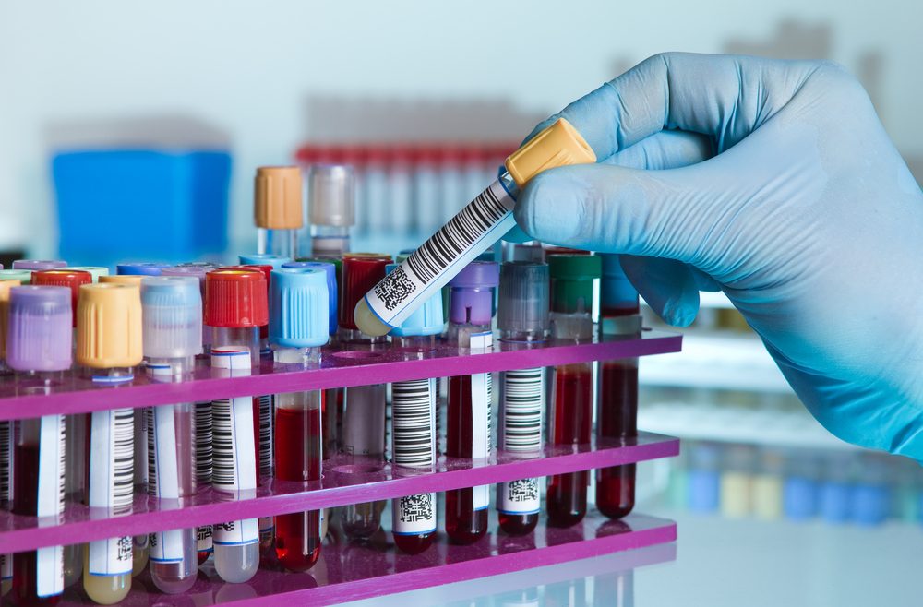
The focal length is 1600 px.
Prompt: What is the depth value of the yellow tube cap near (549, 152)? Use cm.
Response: 52.1 centimeters

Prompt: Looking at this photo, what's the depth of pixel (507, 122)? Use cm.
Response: 122.6 centimeters

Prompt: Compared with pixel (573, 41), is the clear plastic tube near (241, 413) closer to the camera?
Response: Yes

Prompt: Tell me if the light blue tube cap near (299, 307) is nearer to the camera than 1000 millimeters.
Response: Yes

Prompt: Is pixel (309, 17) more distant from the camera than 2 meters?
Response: No

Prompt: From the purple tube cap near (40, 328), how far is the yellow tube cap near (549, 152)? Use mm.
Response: 170 millimeters

